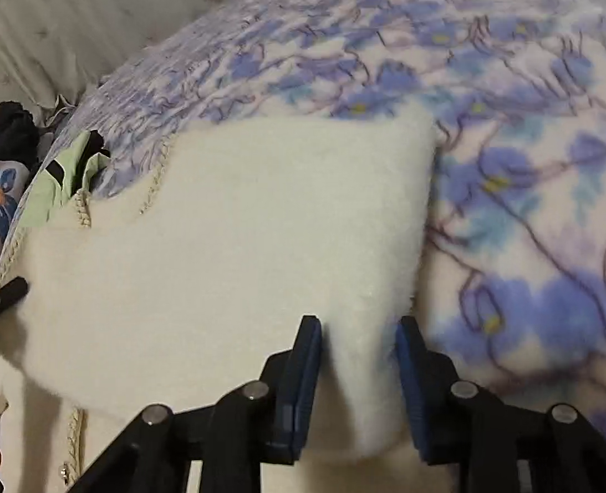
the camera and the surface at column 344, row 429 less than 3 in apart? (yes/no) No.
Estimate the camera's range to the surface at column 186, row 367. 7.1 in.
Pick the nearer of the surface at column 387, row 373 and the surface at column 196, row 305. The surface at column 387, row 373.
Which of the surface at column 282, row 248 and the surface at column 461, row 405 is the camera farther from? The surface at column 282, row 248.
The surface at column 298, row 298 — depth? 6.6 in.
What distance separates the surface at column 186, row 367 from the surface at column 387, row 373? 4.6 in.
